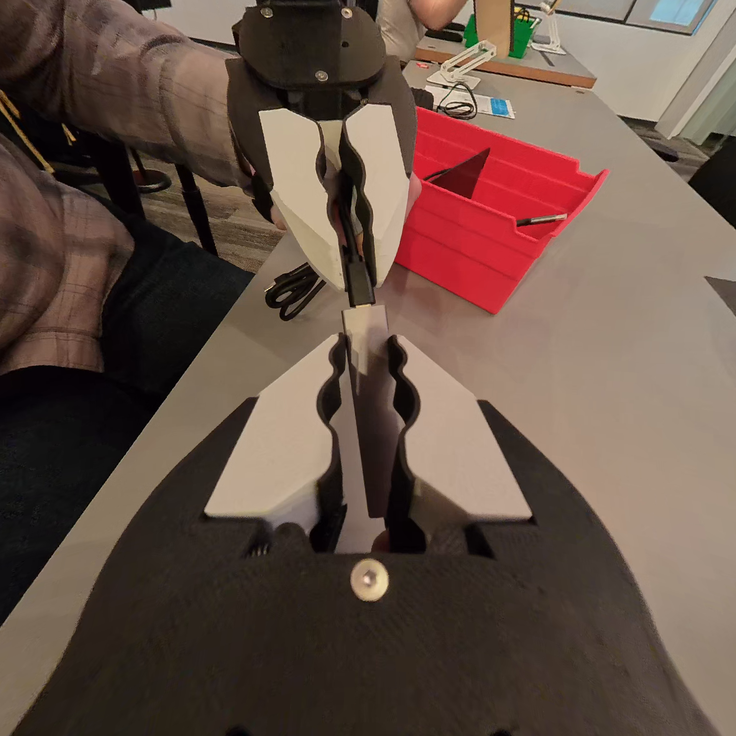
The range from the camera to pixel column 347, row 386 is 0.264 m.
Relative to the camera, pixel column 647, row 599 sits at a depth of 0.191 m.
Pixel column 161, row 265 is at a depth of 0.342 m.
Pixel column 690, row 46 is farther from the camera than pixel column 192, row 138 by 3.003 m.
The range from the camera to pixel column 327, row 48 is 0.155 m.
The straight-line distance between pixel column 192, row 138 and pixel column 327, row 48 is 0.166 m.
Looking through the camera, pixel column 474, row 350 is about 0.304 m away.
The vector from pixel column 161, row 265 to pixel column 690, row 46 has a length of 5.701 m.
